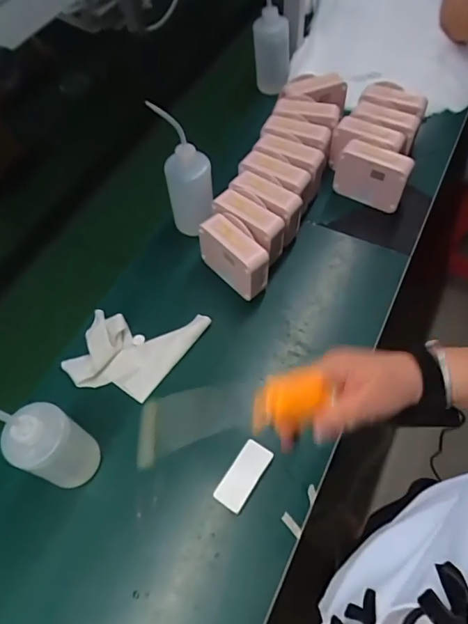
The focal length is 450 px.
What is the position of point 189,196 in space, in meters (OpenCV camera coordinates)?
(-0.072, -0.188, 0.743)

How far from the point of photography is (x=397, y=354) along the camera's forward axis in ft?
1.425

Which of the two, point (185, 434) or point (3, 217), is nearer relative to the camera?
point (185, 434)

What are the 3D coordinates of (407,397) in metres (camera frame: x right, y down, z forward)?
(0.157, 0.077, 0.412)

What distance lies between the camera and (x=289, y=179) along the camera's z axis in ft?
2.485

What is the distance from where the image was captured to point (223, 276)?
76.6 cm

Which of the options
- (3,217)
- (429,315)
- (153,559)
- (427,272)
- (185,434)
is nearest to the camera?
(153,559)

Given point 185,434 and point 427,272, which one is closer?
point 185,434

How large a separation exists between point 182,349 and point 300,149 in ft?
1.315

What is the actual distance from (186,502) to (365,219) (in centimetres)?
56.3

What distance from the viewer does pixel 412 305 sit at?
4.612 ft

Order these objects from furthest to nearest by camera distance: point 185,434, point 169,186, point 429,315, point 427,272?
point 429,315
point 427,272
point 169,186
point 185,434

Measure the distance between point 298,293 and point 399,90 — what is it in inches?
17.10

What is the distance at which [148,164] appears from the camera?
2.467 feet

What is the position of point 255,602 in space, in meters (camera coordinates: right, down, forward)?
(0.030, 0.393, 0.614)

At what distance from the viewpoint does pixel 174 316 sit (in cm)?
74.4

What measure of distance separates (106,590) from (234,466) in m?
0.242

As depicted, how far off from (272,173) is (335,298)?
237mm

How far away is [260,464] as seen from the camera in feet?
1.994

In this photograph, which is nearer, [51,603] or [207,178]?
[51,603]

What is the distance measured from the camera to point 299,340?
28.24 inches

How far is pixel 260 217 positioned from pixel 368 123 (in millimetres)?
277

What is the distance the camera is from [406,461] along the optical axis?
997mm
